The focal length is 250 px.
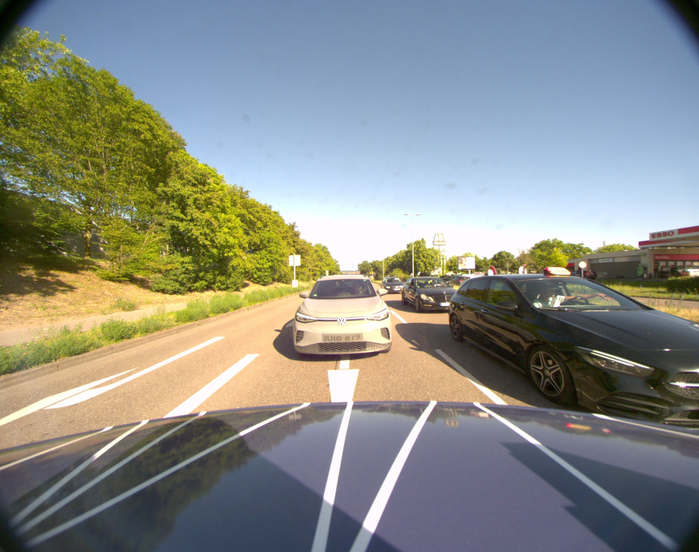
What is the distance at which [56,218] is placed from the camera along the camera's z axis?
1111 cm

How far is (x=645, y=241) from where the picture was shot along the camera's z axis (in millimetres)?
34525

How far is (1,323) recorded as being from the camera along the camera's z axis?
732 centimetres

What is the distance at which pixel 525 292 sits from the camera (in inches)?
151

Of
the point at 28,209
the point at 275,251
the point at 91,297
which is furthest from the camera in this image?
the point at 275,251

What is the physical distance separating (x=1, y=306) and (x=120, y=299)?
305 centimetres

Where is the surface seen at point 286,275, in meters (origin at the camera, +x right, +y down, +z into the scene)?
(-10.21, -0.51, 39.00)

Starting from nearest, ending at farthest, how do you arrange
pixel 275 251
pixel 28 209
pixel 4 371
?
pixel 4 371 → pixel 28 209 → pixel 275 251

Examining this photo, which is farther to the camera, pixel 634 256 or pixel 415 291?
pixel 634 256

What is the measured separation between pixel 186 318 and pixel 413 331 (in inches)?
290

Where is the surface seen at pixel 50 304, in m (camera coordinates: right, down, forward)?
(-11.37, 0.96, 9.28)

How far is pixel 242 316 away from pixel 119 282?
7.95 m

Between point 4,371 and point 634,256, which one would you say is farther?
point 634,256

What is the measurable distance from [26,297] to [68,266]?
16.0 feet

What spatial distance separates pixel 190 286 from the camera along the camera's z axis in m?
15.5

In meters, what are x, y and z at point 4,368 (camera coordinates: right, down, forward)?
(-5.47, 1.42, 3.88)

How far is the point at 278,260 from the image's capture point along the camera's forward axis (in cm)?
3041

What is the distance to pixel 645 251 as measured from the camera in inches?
1358

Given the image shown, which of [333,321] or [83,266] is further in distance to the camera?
[83,266]

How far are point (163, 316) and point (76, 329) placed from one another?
2.22m

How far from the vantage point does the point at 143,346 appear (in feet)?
21.1

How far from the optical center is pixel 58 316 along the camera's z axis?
339 inches

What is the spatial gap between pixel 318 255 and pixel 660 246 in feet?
228
